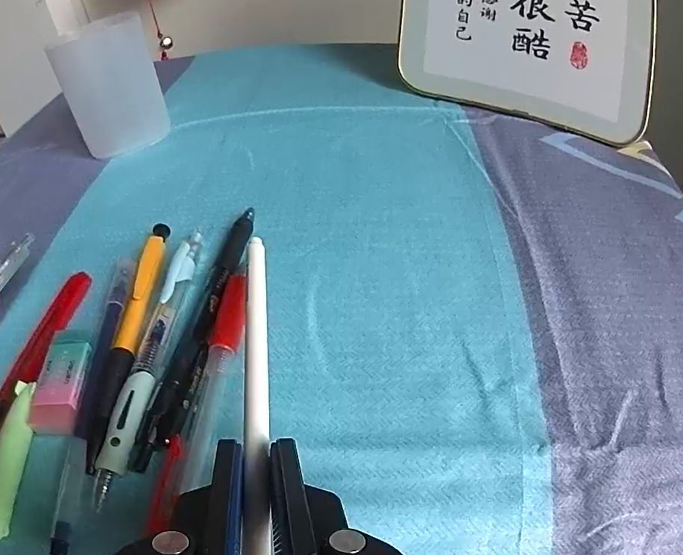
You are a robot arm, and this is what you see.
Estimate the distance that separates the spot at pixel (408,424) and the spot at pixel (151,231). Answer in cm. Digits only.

16.5

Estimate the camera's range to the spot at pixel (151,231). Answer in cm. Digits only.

23.0

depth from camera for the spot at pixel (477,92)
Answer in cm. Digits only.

31.1

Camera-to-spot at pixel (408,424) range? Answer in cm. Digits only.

14.9

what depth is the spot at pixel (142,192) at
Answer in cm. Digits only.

25.8

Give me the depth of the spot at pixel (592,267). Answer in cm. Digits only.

20.0

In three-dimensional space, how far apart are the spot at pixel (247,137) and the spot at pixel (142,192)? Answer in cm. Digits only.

8.0

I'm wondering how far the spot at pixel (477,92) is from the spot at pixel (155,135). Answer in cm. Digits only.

23.6

